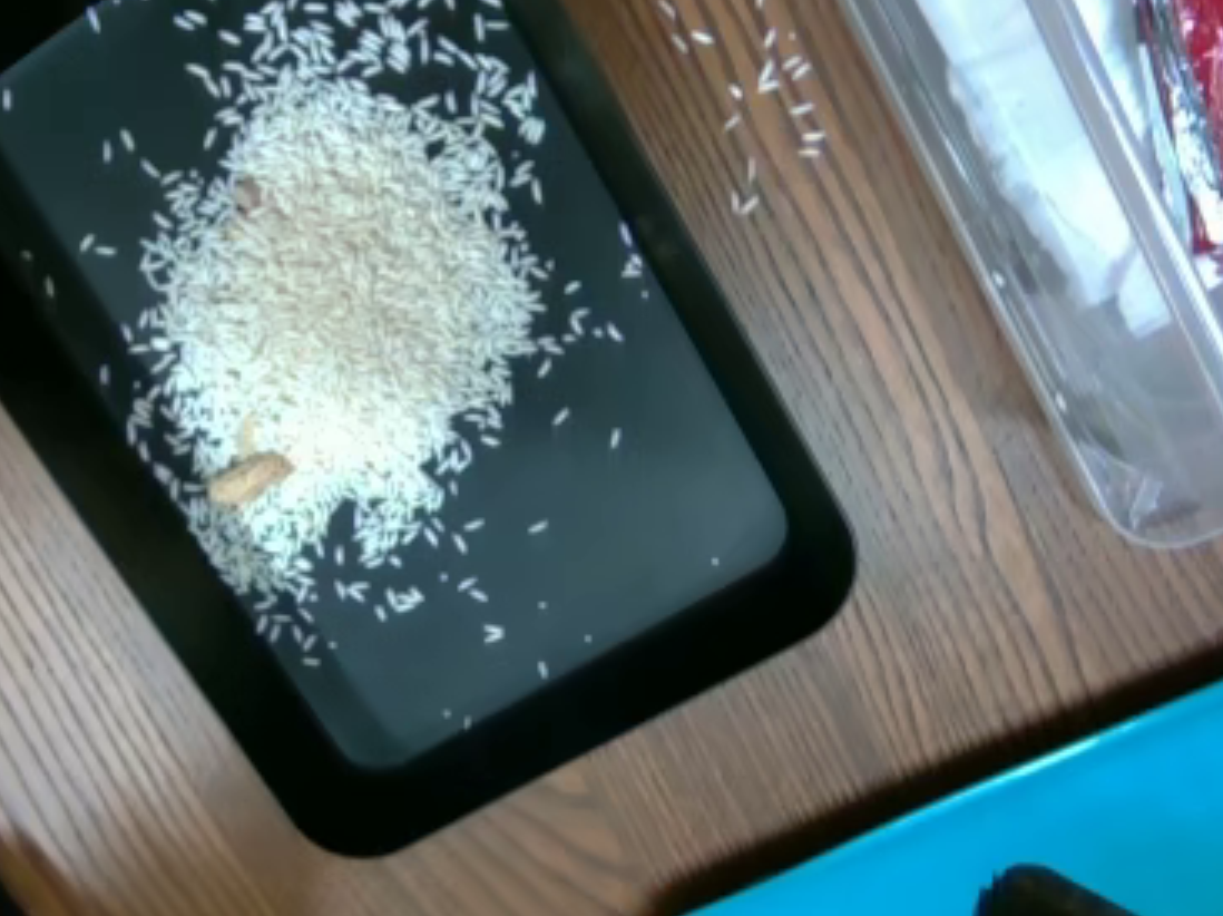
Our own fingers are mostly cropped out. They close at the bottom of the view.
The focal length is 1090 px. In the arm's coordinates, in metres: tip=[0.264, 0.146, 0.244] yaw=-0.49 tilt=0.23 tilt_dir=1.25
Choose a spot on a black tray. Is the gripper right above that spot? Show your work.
Black tray: pixel (683, 569)
Going straight down, the gripper lands at: (493, 452)
Gap right in the picture ≈ 0.060 m
Gap up in the picture ≈ -0.037 m
Picture right, in the arm's axes = (cos(yaw), sin(yaw)) = (cos(-0.49), sin(-0.49)) = (0.882, -0.471)
Picture up, in the arm's axes = (-sin(yaw), cos(yaw)) = (0.471, 0.882)
Move = gap right * picture right + gap up * picture up = 0.060 * (0.882, -0.471) + (-0.037) * (0.471, 0.882) = (0.035, -0.061) m
New position = tip + move = (0.264, 0.146) + (0.035, -0.061) = (0.299, 0.085) m
Length of the move = sqrt(0.035^2 + (-0.061)^2) = 0.070 m
Lined up (within 0.02 m)? 0.070 >= 0.02, so no
